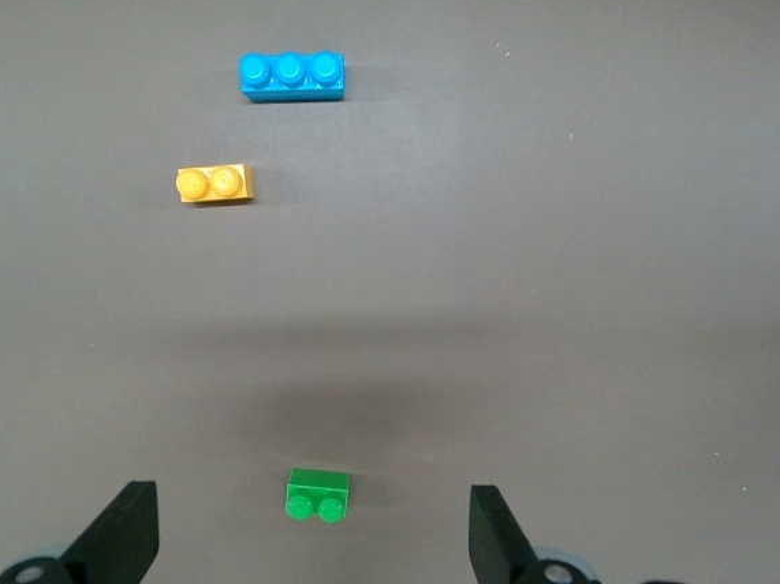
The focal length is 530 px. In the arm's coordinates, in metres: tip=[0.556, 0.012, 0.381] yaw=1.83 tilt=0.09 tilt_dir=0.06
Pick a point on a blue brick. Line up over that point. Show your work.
Blue brick: pixel (288, 77)
Spot straight below the gripper: (346, 289)
Gap right in the picture ≈ -0.047 m
Gap up in the picture ≈ 0.201 m
Picture right, in the arm's axes = (cos(yaw), sin(yaw)) = (cos(1.83), sin(1.83)) = (-0.256, 0.967)
Picture up, in the arm's axes = (-sin(yaw), cos(yaw)) = (-0.967, -0.256)
Move = gap right * picture right + gap up * picture up = -0.047 * (-0.256, 0.967) + 0.201 * (-0.967, -0.256) = (-0.182, -0.097) m
New position = tip + move = (0.556, 0.012) + (-0.182, -0.097) = (0.374, -0.085) m
Length of the move = sqrt((-0.182)^2 + (-0.097)^2) = 0.206 m
Already lined up (within 0.02 m)? 0.206 >= 0.02, so no
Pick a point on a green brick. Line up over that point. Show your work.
Green brick: pixel (316, 493)
Spot straight below the gripper: (346, 289)
Gap right in the picture ≈ -0.033 m
Gap up in the picture ≈ -0.204 m
Picture right, in the arm's axes = (cos(yaw), sin(yaw)) = (cos(1.83), sin(1.83)) = (-0.256, 0.967)
Picture up, in the arm's axes = (-sin(yaw), cos(yaw)) = (-0.967, -0.256)
Move = gap right * picture right + gap up * picture up = -0.033 * (-0.256, 0.967) + (-0.204) * (-0.967, -0.256) = (0.206, 0.020) m
New position = tip + move = (0.556, 0.012) + (0.206, 0.020) = (0.762, 0.032) m
Length of the move = sqrt(0.206^2 + 0.020^2) = 0.207 m
Already lined up (within 0.02 m)? 0.207 >= 0.02, so no
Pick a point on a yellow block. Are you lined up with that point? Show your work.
Yellow block: pixel (198, 183)
Spot straight below the gripper: (346, 289)
Gap right in the picture ≈ -0.137 m
Gap up in the picture ≈ 0.109 m
Picture right, in the arm's axes = (cos(yaw), sin(yaw)) = (cos(1.83), sin(1.83)) = (-0.256, 0.967)
Picture up, in the arm's axes = (-sin(yaw), cos(yaw)) = (-0.967, -0.256)
Move = gap right * picture right + gap up * picture up = -0.137 * (-0.256, 0.967) + 0.109 * (-0.967, -0.256) = (-0.070, -0.160) m
New position = tip + move = (0.556, 0.012) + (-0.070, -0.160) = (0.486, -0.148) m
Length of the move = sqrt((-0.070)^2 + (-0.160)^2) = 0.175 m
Lined up (within 0.02 m)? 0.175 >= 0.02, so no
